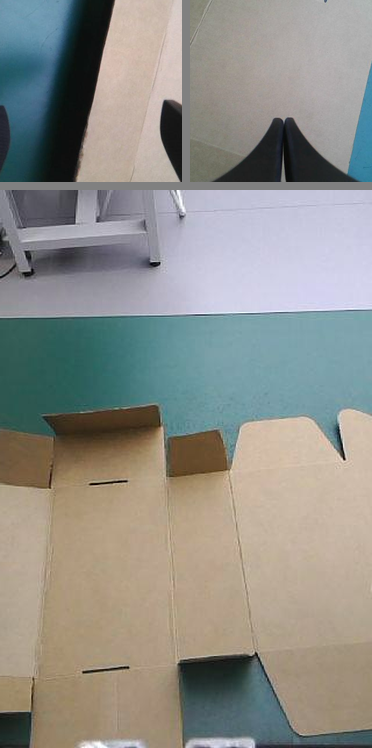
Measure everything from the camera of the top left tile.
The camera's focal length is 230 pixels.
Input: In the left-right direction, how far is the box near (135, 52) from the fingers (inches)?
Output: Right 1.8 in
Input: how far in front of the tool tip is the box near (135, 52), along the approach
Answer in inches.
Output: 3.5 in
